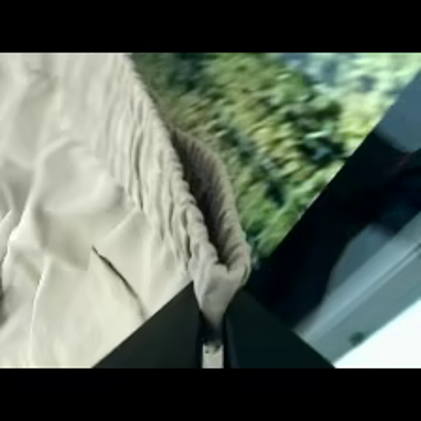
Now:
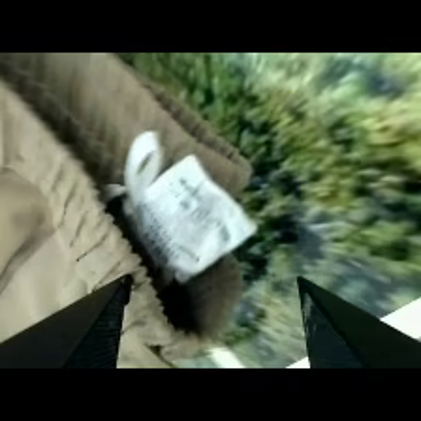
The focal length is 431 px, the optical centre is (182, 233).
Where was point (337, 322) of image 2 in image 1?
on the gripper
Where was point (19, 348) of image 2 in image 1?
on the gripper
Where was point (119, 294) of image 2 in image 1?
on the gripper
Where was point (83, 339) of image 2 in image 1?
on the gripper
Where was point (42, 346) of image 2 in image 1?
on the gripper
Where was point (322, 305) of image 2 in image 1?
on the gripper
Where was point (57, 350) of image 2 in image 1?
on the gripper
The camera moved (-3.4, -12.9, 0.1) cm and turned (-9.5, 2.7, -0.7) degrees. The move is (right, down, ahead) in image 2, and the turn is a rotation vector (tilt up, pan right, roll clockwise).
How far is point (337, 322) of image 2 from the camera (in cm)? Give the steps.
Match in image 1: it moves with the camera, so can't triangulate
Estimated depth ≈ 13.8 cm
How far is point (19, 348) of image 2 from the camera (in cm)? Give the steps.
Match in image 1: it moves with the camera, so can't triangulate
Estimated depth ≈ 11.0 cm
